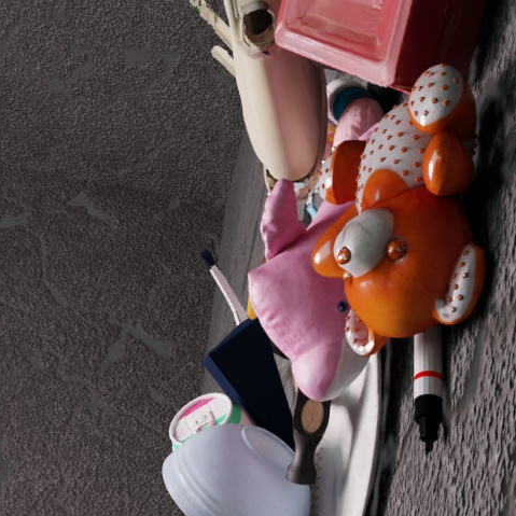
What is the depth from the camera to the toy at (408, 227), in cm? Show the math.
Edges: (432, 65), (445, 325)
Physical span parallel to the image plane ≈ 17.5 cm
Span in the image = sqrt((445 - 432)^2 + (325 - 65)^2) = 260 px
Focal length ≈ 990 px
Distance = focal length * physical span / span in the image = 990 * 17.5 / 260 = 66.6 cm
